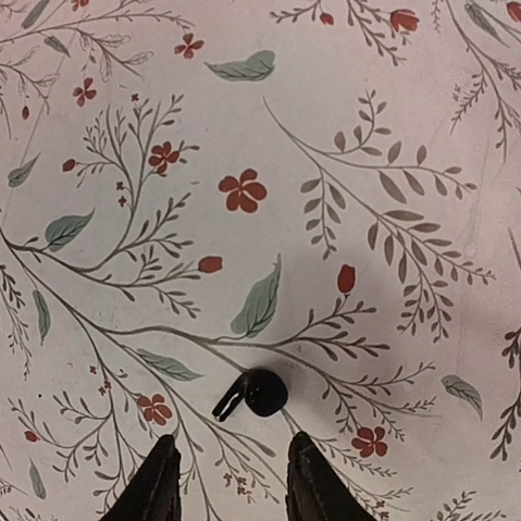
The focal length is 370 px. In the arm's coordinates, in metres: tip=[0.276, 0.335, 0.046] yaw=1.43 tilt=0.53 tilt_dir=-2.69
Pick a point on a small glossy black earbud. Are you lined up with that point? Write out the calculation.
Small glossy black earbud: at (261, 386)
Where the gripper would land: (263, 401)
Gap right in the picture ≈ -0.001 m
Gap up in the picture ≈ 0.006 m
Picture right, in the arm's axes = (cos(yaw), sin(yaw)) = (cos(1.43), sin(1.43)) = (0.140, 0.990)
Picture up, in the arm's axes = (-sin(yaw), cos(yaw)) = (-0.990, 0.140)
Move = gap right × picture right + gap up × picture up = -0.001 × (0.140, 0.990) + 0.006 × (-0.990, 0.140) = (-0.006, 0.000) m
New position = tip + move = (0.276, 0.335) + (-0.006, 0.000) = (0.270, 0.335) m
Distance to move = √((-0.006)² + 0.000²) = 0.006 m
Lined up (within 0.02 m)? 0.006 < 0.02, so yes
